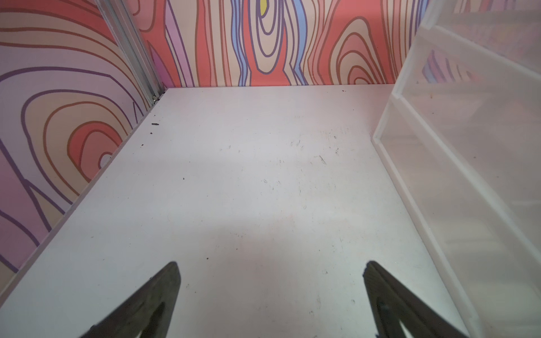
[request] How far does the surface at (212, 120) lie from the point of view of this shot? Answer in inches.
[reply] approximately 13.1 inches
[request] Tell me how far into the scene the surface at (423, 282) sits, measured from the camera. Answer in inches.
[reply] approximately 6.5 inches
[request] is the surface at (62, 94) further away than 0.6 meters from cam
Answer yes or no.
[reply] no
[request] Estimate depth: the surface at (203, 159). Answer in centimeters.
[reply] approximately 27.3 centimeters
